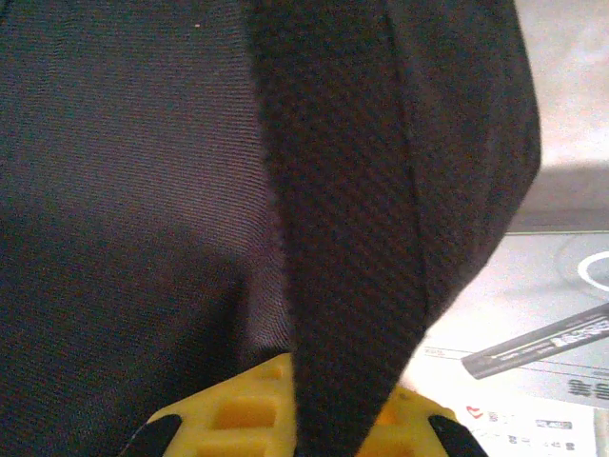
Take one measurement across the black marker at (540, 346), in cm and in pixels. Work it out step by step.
Real size ~ 1.3 cm
Opposite edges: (534, 331), (544, 357)
Apparent size = sqrt((544 - 534)**2 + (357 - 331)**2) = 28 px
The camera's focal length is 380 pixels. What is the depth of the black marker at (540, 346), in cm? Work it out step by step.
Depth = focal length * real size / apparent size = 380 * 1.3 / 28 = 17.6 cm
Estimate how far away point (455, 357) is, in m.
0.194
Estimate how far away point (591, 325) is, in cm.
15.9
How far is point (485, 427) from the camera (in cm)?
22.9
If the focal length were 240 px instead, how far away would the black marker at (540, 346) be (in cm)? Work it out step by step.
Depth = focal length * real size / apparent size = 240 * 1.3 / 28 = 11.1 cm
